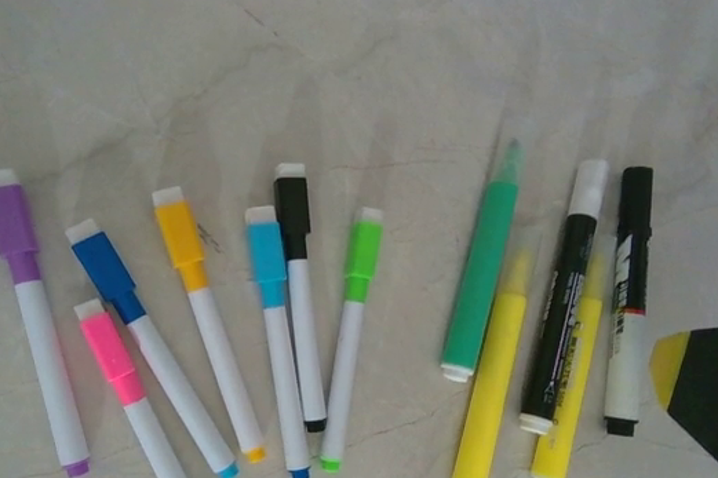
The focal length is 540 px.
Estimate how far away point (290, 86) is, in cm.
23.9
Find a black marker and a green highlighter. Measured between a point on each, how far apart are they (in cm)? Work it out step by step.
Black marker: pixel (560, 317), depth ≈ 26.6 cm
Green highlighter: pixel (474, 300), depth ≈ 25.1 cm
Offset across the image ≈ 4.7 cm
Depth offset = 26.6 - 25.1 = 1.5 cm
Distance = sqrt(offset across the image^2 + depth offset^2) = sqrt(4.7^2 + 1.5^2) = 4.9 cm
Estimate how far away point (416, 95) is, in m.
0.261
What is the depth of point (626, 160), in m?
0.305
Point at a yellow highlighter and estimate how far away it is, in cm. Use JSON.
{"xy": [507, 310], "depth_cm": 25.6}
